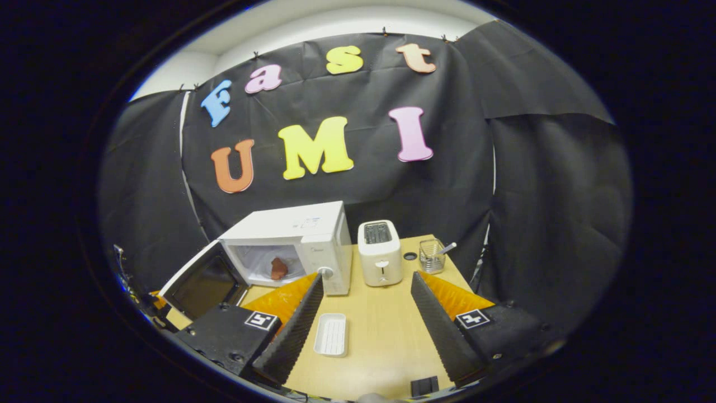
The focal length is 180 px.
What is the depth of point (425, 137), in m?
0.733
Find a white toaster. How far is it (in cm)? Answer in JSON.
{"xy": [378, 241], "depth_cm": 51.5}
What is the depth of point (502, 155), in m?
0.591
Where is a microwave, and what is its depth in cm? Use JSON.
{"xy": [299, 235], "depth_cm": 43.1}
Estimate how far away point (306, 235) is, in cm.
43.2
